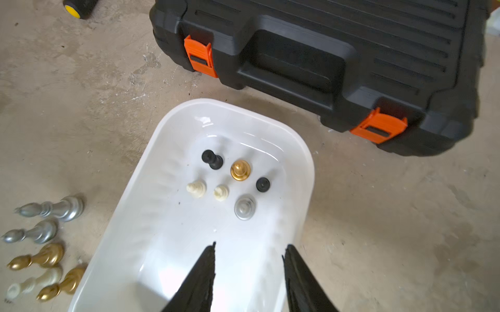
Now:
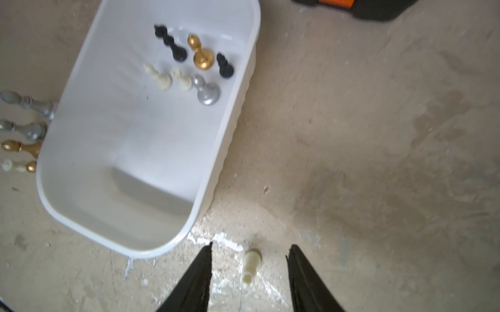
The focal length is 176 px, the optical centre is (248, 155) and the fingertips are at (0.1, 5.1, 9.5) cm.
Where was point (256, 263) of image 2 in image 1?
out of view
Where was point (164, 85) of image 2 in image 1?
[199, 194]
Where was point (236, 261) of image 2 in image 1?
out of view
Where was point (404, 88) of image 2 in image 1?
[423, 216]
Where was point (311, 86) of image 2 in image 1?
[342, 207]
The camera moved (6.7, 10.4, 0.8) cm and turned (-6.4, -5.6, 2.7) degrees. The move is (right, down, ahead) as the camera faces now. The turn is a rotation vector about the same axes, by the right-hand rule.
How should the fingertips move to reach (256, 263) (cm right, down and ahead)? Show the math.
Same point in image 1: out of view, so can't triangulate
Estimated depth ≈ 17.7 cm
Right of the camera ≈ 0.8 cm
Down from the camera ≈ 10.2 cm
From the fingertips = (right, down, depth) - fingertips = (0.8, 10.2, 17.7) - (0.1, 5.1, 9.5) = (0.7, 5.1, 8.2) cm
Between the fingers? no
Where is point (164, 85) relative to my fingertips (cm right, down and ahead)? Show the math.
Same point in image 1: (199, 194)
Lens distortion: small, but non-square pixels can throw off triangulation
Estimated depth ≈ 22.0 cm
Right of the camera ≈ -10.6 cm
Down from the camera ≈ -8.2 cm
From the fingertips = (right, down, depth) - fingertips = (-10.6, -8.2, 22.0) - (0.1, 5.1, 9.5) = (-10.7, -13.3, 12.5) cm
Between the fingers? no
